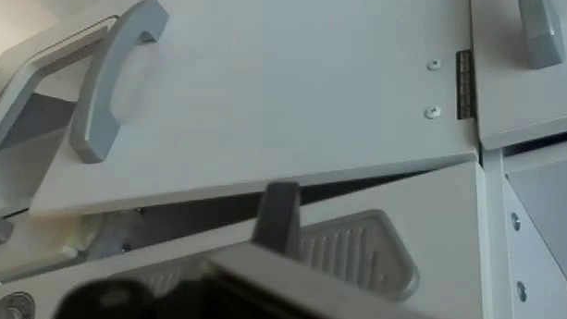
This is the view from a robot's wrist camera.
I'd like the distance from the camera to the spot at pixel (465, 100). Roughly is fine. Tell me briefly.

Somewhere near 306 mm.

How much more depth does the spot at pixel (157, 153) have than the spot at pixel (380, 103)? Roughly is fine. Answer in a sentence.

I'd say 52 mm.

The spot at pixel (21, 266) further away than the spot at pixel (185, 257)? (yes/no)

Yes.

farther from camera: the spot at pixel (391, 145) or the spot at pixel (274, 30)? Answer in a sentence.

That's the spot at pixel (274, 30).

